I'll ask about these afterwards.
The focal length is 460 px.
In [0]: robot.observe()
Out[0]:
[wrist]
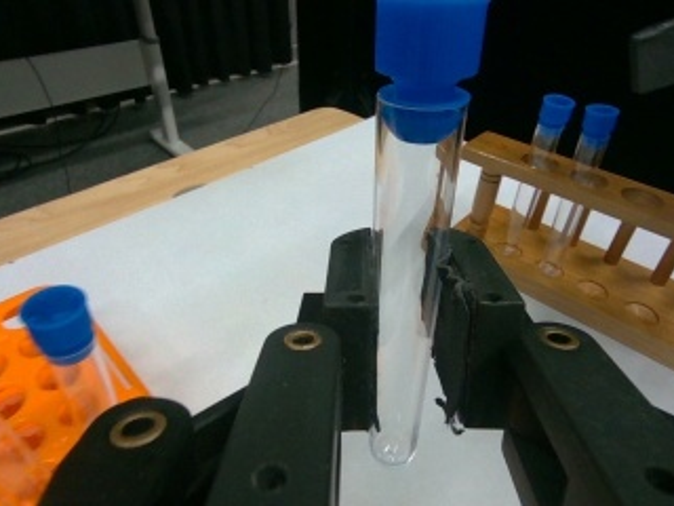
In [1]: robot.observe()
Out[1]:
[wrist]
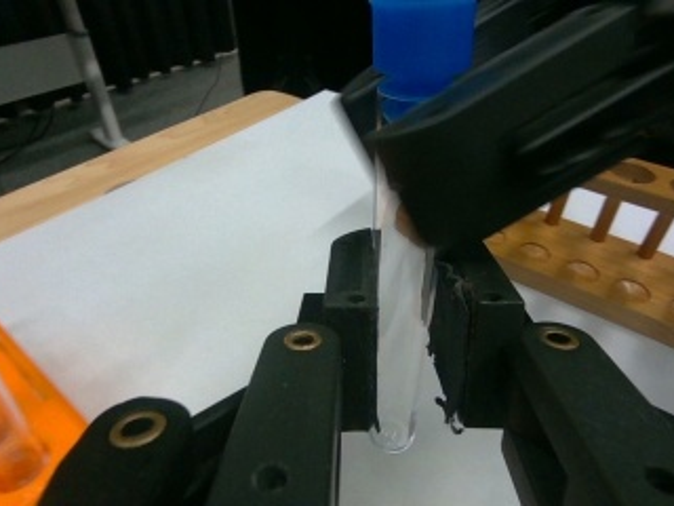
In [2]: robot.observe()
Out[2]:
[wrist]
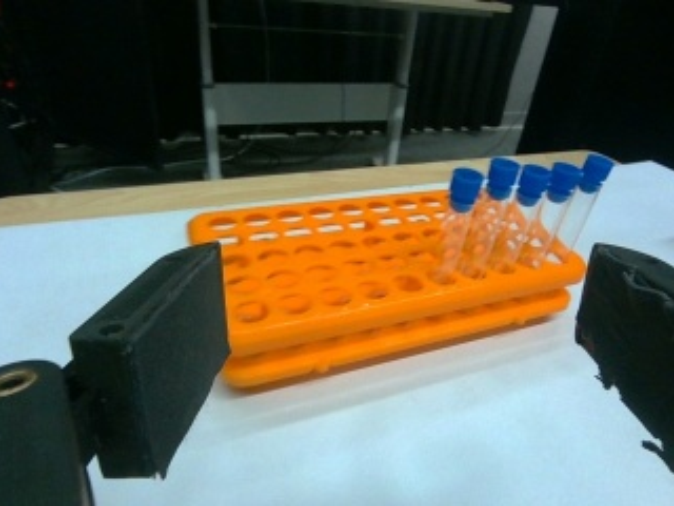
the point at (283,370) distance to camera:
24.2 centimetres.
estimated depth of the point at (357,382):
26.2 centimetres.
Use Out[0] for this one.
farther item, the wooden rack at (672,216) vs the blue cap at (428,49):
The wooden rack.
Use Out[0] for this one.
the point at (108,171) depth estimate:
165.3 centimetres.
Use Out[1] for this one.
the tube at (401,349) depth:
9.0 centimetres.
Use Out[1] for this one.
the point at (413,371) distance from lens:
9.5 centimetres.
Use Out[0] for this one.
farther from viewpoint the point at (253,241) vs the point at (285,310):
The point at (253,241).
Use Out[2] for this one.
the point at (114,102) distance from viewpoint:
157.4 centimetres.
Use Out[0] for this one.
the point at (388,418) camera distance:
9.7 centimetres.
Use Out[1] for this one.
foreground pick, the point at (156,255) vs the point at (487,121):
The point at (487,121).
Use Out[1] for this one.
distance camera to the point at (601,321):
26.5 centimetres.
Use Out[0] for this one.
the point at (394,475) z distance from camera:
21.0 centimetres.
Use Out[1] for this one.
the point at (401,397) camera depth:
9.8 centimetres.
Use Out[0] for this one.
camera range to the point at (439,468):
21.2 centimetres.
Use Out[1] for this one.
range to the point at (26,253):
31.5 centimetres.
